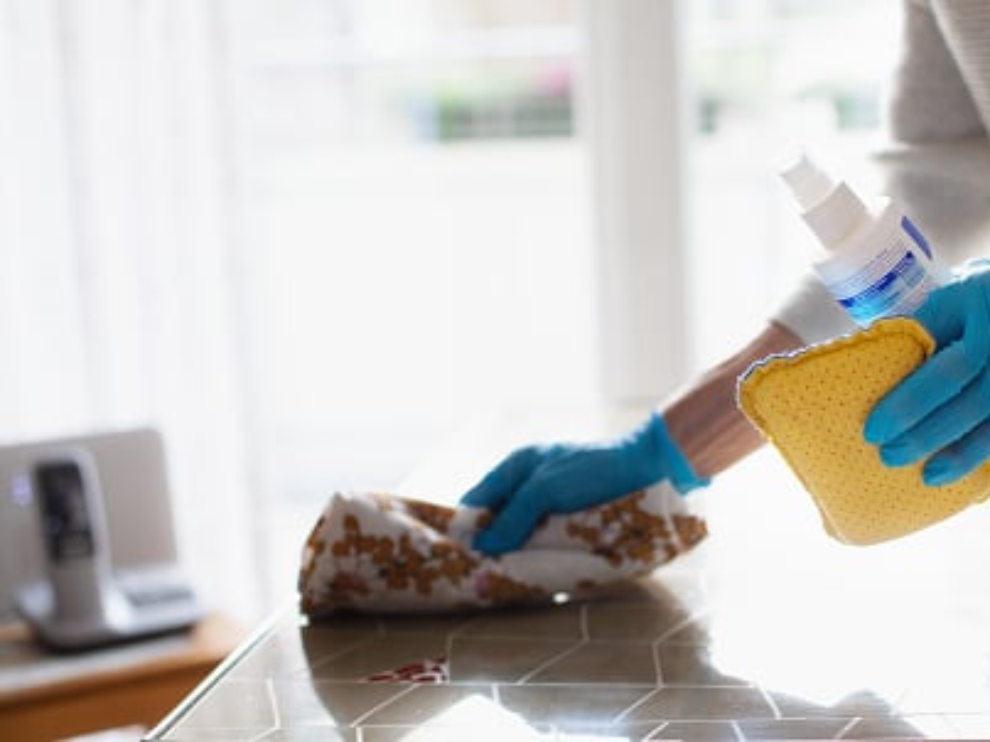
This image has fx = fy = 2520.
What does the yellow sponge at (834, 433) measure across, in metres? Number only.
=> 0.10
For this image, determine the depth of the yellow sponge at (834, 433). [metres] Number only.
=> 1.39
